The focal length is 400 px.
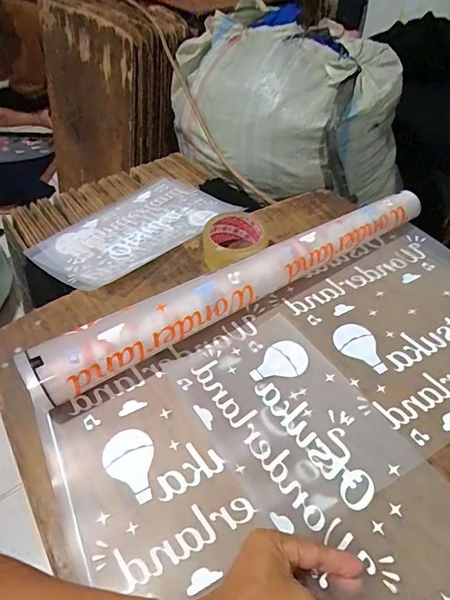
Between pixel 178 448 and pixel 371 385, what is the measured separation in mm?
224

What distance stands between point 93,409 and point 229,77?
2.036 feet

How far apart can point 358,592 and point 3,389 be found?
412 mm

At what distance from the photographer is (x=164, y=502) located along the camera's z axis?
1.232 feet

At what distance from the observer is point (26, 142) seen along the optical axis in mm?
2374

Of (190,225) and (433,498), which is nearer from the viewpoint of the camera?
(433,498)

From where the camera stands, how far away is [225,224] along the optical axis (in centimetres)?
60.7

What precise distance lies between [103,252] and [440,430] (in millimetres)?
517

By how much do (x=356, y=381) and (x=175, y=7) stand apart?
1.04m

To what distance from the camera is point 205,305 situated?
0.48 metres

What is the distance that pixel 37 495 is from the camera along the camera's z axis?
0.38 metres

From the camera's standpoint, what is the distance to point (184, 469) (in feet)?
1.29

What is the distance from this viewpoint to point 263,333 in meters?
0.51

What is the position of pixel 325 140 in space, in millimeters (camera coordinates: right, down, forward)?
(168, -266, 670)

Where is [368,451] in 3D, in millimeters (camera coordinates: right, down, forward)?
(143, 152, 403)

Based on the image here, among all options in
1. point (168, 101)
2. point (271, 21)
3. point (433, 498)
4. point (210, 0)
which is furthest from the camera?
point (210, 0)

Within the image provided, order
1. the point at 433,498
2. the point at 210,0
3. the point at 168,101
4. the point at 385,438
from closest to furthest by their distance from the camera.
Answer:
the point at 433,498
the point at 385,438
the point at 168,101
the point at 210,0

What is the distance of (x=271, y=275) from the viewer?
53.0 cm

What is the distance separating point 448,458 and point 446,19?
3.651ft

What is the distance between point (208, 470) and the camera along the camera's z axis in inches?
15.49

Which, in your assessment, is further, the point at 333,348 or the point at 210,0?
the point at 210,0

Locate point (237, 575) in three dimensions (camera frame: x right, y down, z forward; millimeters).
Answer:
(8, 187, 272)

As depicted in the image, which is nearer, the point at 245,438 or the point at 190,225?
the point at 245,438
